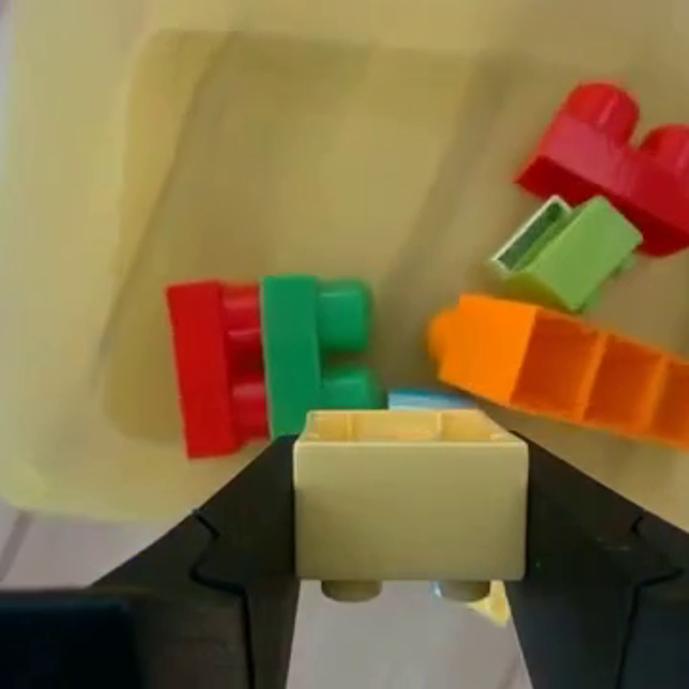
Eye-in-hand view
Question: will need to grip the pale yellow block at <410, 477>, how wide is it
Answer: Close to 1.3 inches.

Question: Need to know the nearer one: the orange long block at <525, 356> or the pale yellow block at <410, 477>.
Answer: The pale yellow block, I think.

